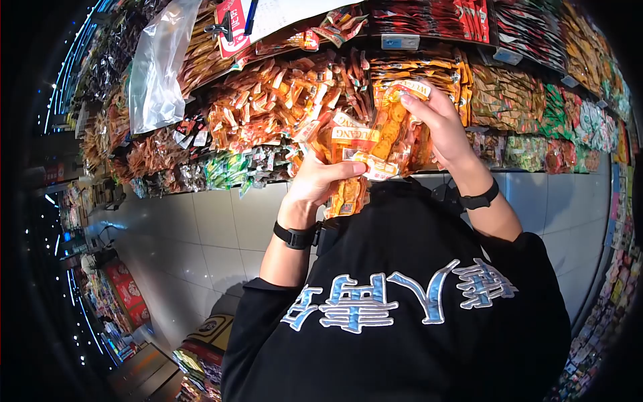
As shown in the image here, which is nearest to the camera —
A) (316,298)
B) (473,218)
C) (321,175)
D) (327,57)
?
(316,298)

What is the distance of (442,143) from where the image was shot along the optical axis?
0.231 metres

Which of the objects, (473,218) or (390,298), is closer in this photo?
(390,298)

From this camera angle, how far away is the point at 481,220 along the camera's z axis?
278mm

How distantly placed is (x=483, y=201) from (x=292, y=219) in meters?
0.296

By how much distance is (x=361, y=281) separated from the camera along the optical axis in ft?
0.745

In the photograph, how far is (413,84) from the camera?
23.8 cm

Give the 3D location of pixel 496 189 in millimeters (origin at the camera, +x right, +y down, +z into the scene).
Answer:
(254, -16, 251)

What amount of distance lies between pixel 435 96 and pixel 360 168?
0.493ft

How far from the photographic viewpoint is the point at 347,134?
0.248 meters

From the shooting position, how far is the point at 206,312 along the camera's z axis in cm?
199.5

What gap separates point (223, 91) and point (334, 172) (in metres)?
0.572

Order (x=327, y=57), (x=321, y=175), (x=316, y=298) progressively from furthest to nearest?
1. (x=327, y=57)
2. (x=321, y=175)
3. (x=316, y=298)

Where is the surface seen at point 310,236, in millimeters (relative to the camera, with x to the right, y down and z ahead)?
(-41, 60, 334)

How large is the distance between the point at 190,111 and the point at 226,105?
220mm

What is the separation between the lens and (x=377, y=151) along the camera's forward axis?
24.7 centimetres

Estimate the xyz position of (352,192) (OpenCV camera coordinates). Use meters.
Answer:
(0.025, -0.011, 0.295)

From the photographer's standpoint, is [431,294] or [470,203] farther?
[470,203]

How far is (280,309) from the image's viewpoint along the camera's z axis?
273mm

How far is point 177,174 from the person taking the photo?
1.021 metres

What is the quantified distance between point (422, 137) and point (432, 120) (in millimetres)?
44

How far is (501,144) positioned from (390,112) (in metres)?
0.809

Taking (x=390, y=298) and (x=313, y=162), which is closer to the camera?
(x=390, y=298)
